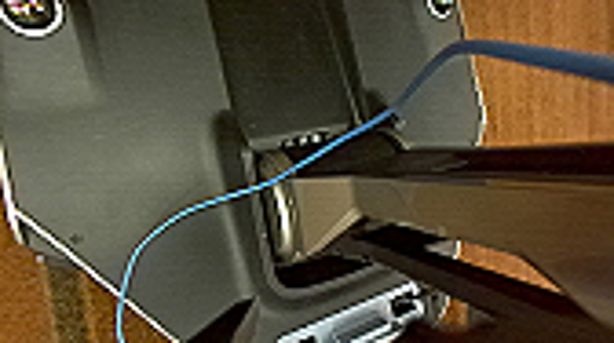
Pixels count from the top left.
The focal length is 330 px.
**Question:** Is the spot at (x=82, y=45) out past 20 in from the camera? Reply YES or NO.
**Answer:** NO

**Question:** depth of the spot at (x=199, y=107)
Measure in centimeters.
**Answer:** ~37.8 cm

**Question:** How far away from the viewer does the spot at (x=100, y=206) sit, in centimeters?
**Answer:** ~33.6 cm

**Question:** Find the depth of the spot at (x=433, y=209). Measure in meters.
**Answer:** ~0.181 m

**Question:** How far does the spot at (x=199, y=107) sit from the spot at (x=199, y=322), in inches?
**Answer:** ~9.4 in

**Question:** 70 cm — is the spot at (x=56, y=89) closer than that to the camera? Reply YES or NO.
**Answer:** YES

